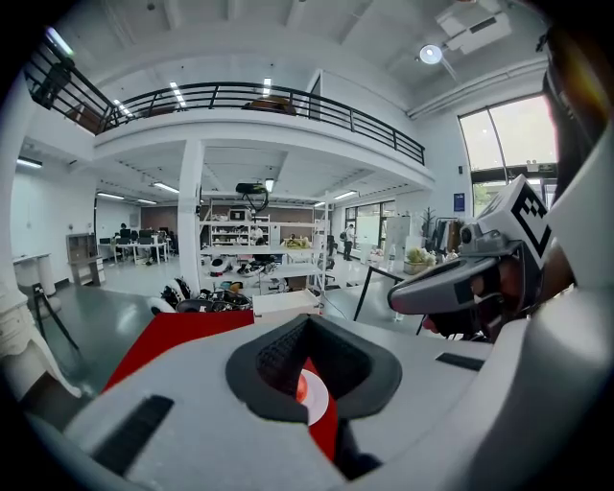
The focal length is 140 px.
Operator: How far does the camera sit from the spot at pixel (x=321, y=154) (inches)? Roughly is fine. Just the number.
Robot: 89
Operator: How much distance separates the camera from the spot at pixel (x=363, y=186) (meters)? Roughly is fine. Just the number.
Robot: 4.42
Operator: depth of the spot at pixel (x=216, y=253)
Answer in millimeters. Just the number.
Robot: 1897
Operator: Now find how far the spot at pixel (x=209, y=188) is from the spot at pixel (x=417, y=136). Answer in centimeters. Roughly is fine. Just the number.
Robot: 661
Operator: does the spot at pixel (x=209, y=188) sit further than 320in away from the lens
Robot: no
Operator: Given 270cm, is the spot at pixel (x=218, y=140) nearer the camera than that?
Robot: yes
